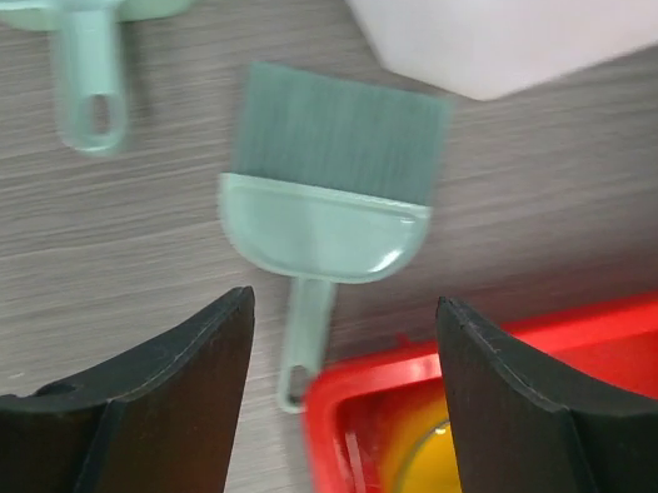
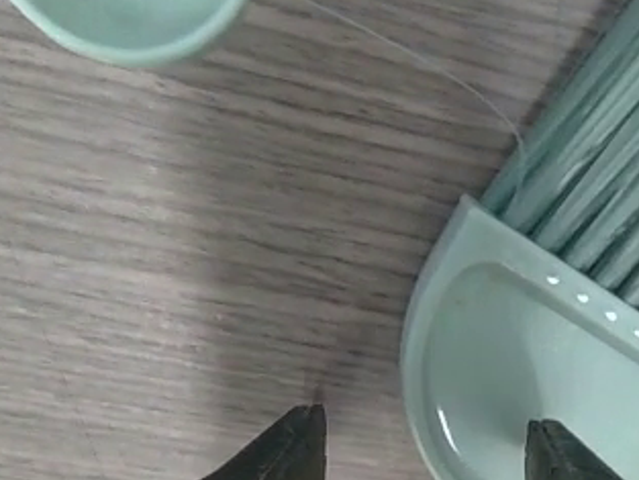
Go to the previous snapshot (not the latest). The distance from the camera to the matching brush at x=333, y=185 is 0.290 m.
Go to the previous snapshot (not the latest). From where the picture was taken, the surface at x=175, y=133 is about 0.283 m away.
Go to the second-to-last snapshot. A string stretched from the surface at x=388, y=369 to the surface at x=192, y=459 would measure 0.132 m.
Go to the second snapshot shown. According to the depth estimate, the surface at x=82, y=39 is 0.083 m from the camera.
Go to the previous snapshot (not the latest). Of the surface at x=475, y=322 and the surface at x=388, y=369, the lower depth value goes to the surface at x=475, y=322.
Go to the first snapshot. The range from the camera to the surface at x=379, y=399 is 0.277 m.
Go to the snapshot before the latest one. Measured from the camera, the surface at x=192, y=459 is 0.095 m away.
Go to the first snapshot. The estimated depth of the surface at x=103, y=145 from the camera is 0.236 m.
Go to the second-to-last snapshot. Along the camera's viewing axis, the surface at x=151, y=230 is 0.285 m out.
